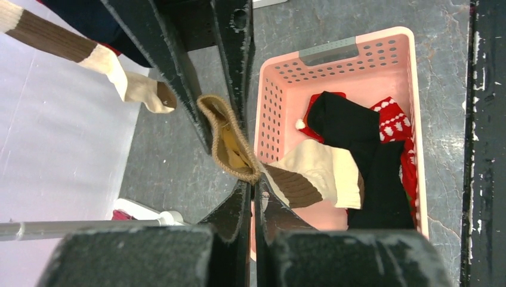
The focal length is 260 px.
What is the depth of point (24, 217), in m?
0.534
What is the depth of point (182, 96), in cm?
13.8
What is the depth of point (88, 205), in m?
0.634
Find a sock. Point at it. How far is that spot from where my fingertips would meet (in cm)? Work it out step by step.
Where the fingertips would meet: pixel (253, 176), depth ≈ 14.9 cm
Sock: pixel (233, 155), depth ≈ 13.6 cm
Forward = object depth - fingertip depth = 13.6 - 14.9 = -1.3 cm
Right of the fingertips ≈ -1.1 cm
Down from the fingertips ≈ -1.3 cm
Straight-line distance = √(forward² + right² + down²) = √((-1.3)² + (-1.1)² + (-1.3)²) = 2.1 cm
